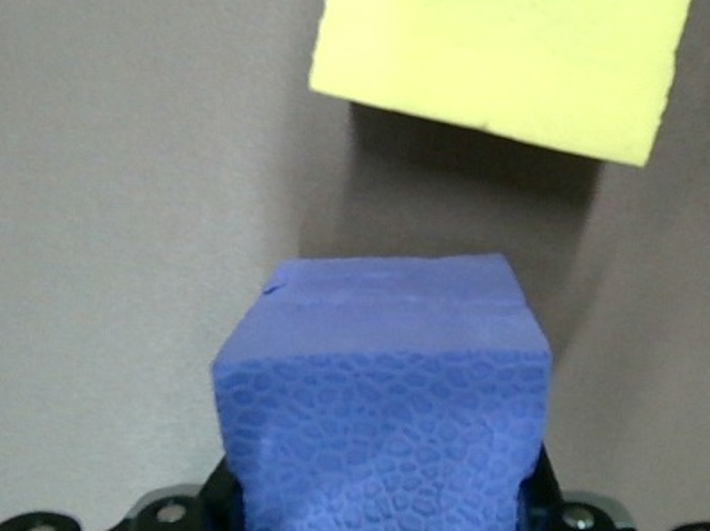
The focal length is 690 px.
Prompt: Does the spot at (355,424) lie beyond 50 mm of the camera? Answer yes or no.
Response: Yes

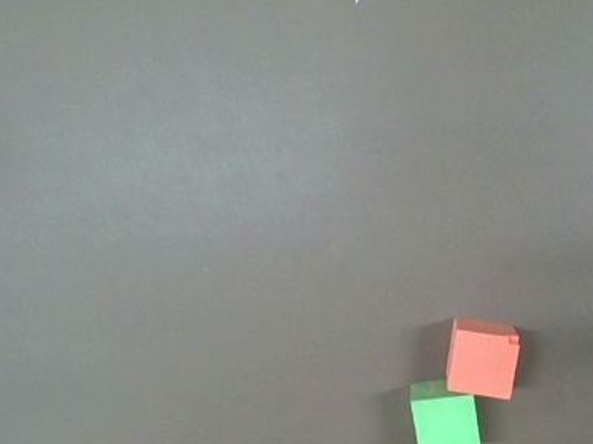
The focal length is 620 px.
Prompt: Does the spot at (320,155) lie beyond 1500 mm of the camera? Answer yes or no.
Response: No

